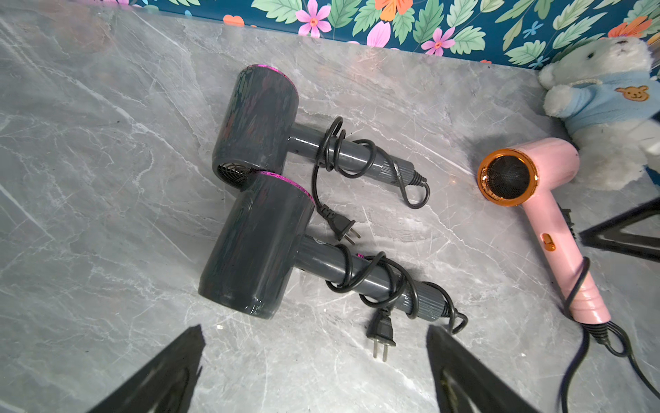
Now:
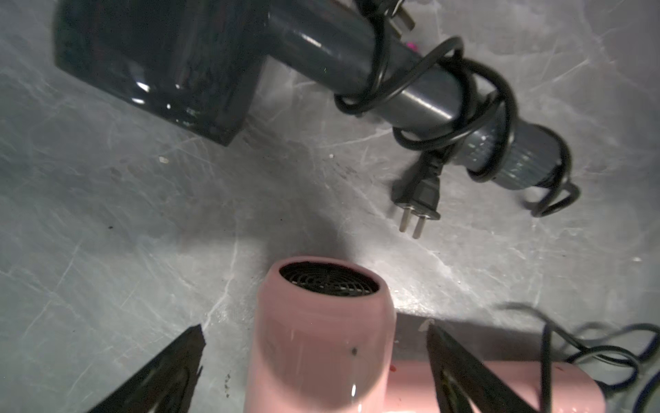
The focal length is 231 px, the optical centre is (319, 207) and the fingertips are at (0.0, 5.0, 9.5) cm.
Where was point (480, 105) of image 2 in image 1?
[397, 283]
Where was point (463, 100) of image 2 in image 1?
[390, 280]
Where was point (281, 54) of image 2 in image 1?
[299, 266]
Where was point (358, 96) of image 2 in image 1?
[340, 284]
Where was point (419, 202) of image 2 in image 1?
[381, 336]
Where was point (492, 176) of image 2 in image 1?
[416, 315]
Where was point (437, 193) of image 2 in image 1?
[391, 328]
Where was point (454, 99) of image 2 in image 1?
[386, 280]
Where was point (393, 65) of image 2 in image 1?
[355, 269]
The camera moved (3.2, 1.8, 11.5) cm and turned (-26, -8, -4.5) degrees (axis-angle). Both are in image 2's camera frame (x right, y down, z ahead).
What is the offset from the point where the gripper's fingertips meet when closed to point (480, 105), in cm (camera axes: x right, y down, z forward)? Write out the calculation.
Same point in image 1: (397, 283)
Lens distortion: small, but non-square pixels can throw off triangulation
Depth ~ 11.7 cm
Right of the camera ~ 8.2 cm
Down from the camera ~ -4.9 cm
Offset = (right, down, depth) - fingertips = (8.2, -4.9, 11.7) - (0.0, 5.0, 9.5) = (8.2, -9.9, 2.2) cm
Would closing now pinch that exact spot? no
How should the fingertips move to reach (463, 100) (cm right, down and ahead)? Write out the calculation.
Same point in image 1: (390, 280)
Lens distortion: small, but non-square pixels can throw off triangulation
Depth ~ 11.6 cm
Right of the camera ~ 7.3 cm
Down from the camera ~ -5.1 cm
Offset = (right, down, depth) - fingertips = (7.3, -5.1, 11.6) - (0.0, 5.0, 9.5) = (7.3, -10.1, 2.1) cm
Would closing now pinch that exact spot? no
